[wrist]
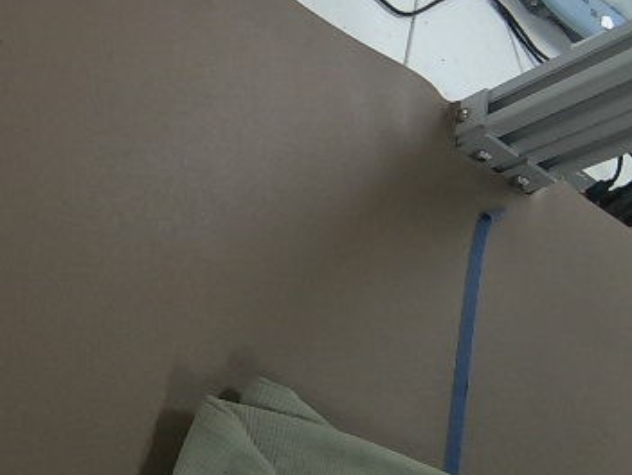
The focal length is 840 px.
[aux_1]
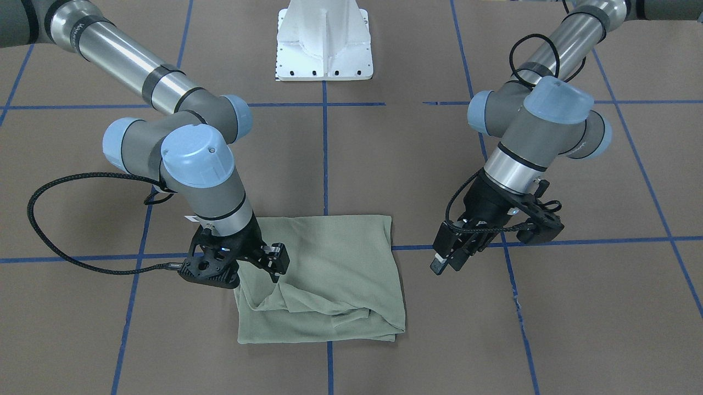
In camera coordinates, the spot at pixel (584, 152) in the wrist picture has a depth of 47.2cm.
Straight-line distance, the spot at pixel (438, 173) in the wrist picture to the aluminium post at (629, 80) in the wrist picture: 11.1cm.
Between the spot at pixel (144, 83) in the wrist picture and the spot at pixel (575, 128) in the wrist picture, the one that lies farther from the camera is the spot at pixel (575, 128) in the wrist picture.
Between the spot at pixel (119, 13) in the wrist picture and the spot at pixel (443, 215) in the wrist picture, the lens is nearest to the spot at pixel (119, 13) in the wrist picture.
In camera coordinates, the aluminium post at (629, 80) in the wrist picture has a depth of 41.4cm.
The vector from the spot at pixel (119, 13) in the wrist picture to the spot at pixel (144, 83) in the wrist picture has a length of 3.5cm.
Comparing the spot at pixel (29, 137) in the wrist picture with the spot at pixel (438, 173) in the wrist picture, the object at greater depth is the spot at pixel (438, 173) in the wrist picture.
